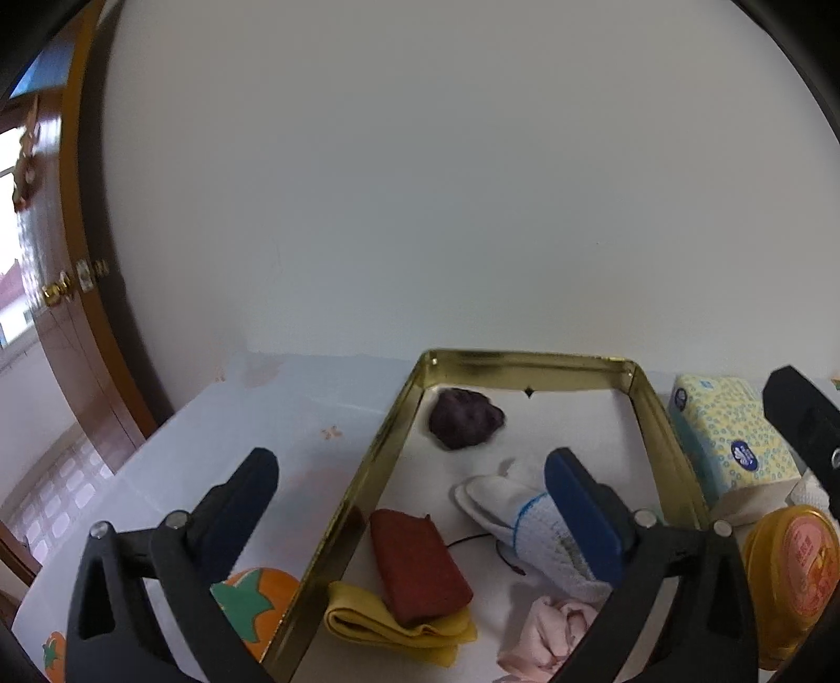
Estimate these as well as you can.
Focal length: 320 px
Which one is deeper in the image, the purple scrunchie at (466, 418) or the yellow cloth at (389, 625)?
The purple scrunchie

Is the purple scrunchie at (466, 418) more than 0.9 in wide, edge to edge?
Yes

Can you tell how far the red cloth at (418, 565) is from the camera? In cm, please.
About 13.3 cm

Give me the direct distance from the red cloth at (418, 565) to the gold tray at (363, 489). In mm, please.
About 54 mm

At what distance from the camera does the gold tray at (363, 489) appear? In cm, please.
About 16.9 cm

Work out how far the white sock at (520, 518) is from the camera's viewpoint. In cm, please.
About 14.0 cm

